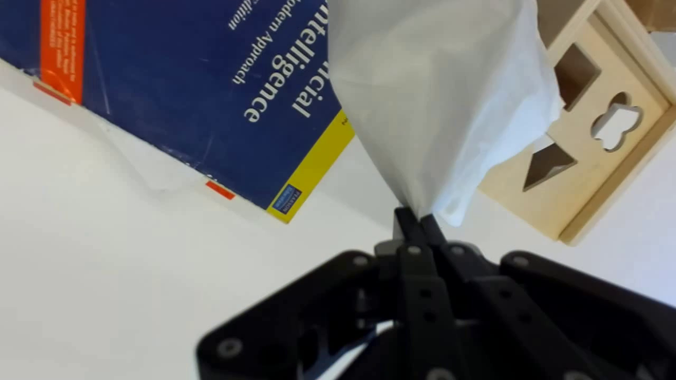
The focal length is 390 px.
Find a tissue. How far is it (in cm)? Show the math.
Location: (443, 95)
Endpoints: (345, 113), (559, 113)
Apparent size = 559 - 345 = 214 px
Physical size ≈ 8.8 cm
Depth = focal length * physical size / apparent size = 390 * 8.8 / 214 = 16.0 cm
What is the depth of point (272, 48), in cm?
28.3
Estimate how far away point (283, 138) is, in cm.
31.2
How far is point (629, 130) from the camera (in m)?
0.299
